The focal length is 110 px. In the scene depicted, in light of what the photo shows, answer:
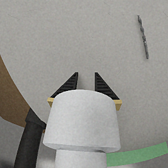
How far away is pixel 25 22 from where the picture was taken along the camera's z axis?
12.5cm

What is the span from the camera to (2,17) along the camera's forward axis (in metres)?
0.117

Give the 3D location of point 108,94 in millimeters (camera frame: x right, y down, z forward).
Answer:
(32, 15, 144)

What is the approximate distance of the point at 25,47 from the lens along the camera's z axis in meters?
0.158

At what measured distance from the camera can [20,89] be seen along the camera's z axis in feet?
0.828

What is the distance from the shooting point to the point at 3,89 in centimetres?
209.1

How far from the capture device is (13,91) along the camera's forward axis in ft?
6.696

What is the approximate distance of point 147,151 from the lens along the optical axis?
41.55 inches

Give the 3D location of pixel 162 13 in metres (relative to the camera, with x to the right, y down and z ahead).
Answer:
(0.108, -0.089, 0.094)

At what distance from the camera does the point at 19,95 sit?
6.922 feet

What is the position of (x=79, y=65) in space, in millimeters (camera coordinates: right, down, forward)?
(-7, -30, 173)

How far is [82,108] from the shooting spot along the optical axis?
0.093 metres
